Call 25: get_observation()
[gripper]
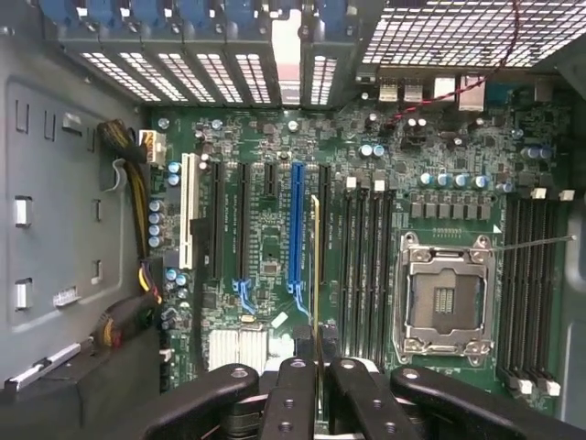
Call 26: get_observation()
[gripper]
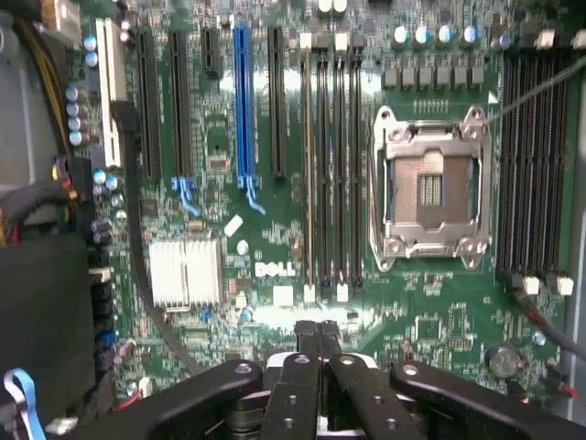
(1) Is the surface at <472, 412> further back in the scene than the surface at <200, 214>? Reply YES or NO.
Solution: NO
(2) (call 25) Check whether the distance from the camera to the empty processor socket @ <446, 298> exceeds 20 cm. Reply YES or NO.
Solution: YES
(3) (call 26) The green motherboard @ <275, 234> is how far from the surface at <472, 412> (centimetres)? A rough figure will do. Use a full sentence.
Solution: The estimated distance from the green motherboard @ <275, 234> to the surface at <472, 412> is 17 cm.
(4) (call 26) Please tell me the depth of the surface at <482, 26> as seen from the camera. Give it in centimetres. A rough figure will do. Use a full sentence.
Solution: The distance from the camera to the surface at <482, 26> is 22 cm.
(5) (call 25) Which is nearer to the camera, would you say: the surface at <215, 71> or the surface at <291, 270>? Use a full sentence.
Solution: Checking the surface at <215, 71> against the surface at <291, 270>, the one with less depth is the surface at <215, 71>.
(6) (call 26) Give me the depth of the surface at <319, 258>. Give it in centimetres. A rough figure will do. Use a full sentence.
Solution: In camera coordinates, the surface at <319, 258> has a depth of 24 cm.
